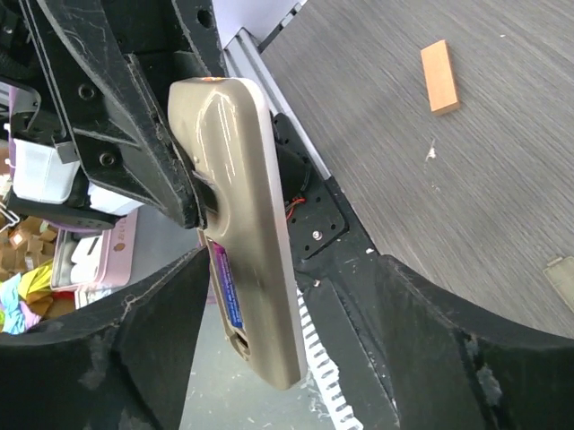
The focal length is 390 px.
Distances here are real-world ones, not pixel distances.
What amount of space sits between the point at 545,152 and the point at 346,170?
194 mm

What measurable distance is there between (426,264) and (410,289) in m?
0.276

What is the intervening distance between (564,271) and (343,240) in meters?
0.201

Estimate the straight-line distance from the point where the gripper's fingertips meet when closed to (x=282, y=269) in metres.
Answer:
0.010

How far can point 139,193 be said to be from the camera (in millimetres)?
165

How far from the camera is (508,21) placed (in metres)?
0.361

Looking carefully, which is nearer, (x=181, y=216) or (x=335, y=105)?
(x=181, y=216)

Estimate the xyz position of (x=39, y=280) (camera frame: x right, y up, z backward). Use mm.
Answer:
(-1445, -386, -2291)

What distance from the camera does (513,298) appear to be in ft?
1.007

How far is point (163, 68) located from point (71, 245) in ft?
2.358

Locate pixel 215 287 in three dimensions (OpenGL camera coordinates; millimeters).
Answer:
(-31, -31, -170)

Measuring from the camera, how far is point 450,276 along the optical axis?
1.125 ft

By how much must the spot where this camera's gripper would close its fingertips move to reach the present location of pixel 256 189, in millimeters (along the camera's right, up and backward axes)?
(-11, 26, 24)

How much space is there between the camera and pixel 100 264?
0.632m

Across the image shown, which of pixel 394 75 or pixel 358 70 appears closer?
pixel 394 75

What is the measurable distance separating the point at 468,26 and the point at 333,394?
1.302 ft

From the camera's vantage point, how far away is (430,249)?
359 mm

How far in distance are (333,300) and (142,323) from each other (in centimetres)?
33.9

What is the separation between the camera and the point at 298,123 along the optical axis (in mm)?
511

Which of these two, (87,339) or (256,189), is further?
(256,189)

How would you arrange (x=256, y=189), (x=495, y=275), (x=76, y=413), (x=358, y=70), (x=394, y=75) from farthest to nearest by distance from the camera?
(x=358, y=70), (x=394, y=75), (x=495, y=275), (x=256, y=189), (x=76, y=413)

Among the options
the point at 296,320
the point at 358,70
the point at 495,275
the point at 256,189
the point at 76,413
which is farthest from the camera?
the point at 358,70

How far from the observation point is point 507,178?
33.1cm

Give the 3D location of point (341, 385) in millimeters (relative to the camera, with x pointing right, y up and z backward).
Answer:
(54, -169, -381)

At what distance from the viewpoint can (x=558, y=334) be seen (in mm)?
284

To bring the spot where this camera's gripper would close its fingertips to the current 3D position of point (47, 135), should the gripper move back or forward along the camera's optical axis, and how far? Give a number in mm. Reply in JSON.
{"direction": "forward", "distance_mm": 135}

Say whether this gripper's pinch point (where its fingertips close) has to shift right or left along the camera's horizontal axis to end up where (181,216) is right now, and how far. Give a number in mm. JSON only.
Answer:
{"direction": "left", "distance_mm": 38}
